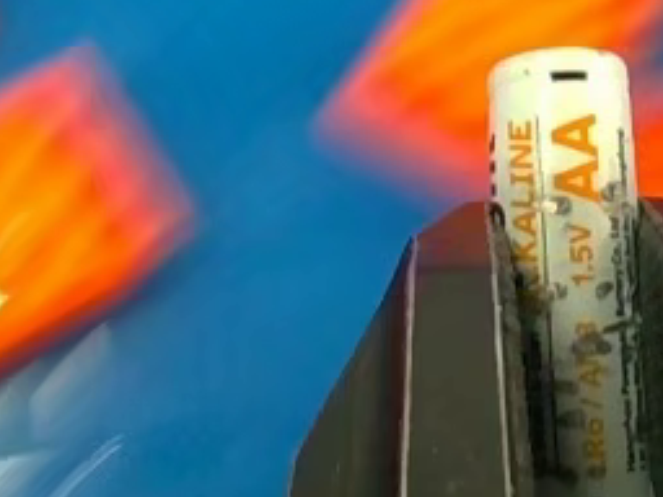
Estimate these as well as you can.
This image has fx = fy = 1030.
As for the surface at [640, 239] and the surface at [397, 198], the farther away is the surface at [397, 198].
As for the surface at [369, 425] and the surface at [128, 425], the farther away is the surface at [128, 425].
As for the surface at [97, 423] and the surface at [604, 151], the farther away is the surface at [97, 423].
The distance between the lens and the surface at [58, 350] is 14 centimetres.
